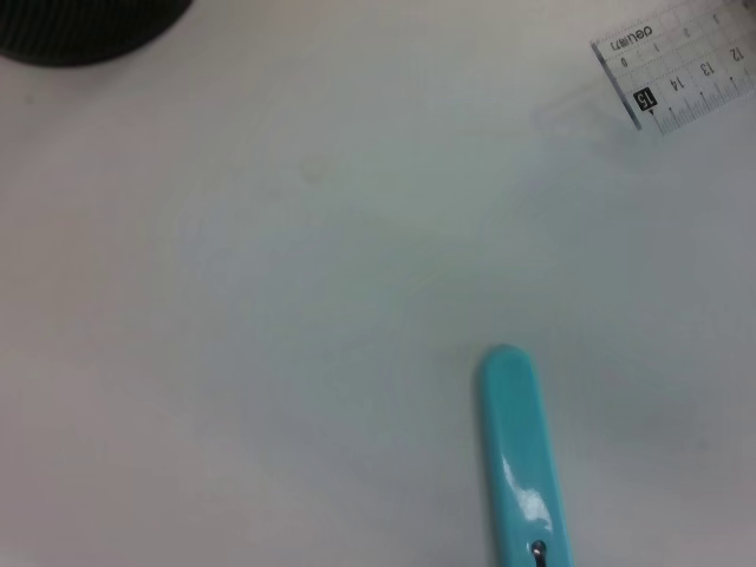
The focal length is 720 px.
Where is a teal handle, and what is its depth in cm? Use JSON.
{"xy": [528, 516], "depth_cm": 18.2}
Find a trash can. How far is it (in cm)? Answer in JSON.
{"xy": [43, 32], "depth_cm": 17.6}
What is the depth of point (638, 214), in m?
0.198
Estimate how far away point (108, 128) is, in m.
0.194
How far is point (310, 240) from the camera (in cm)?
19.3
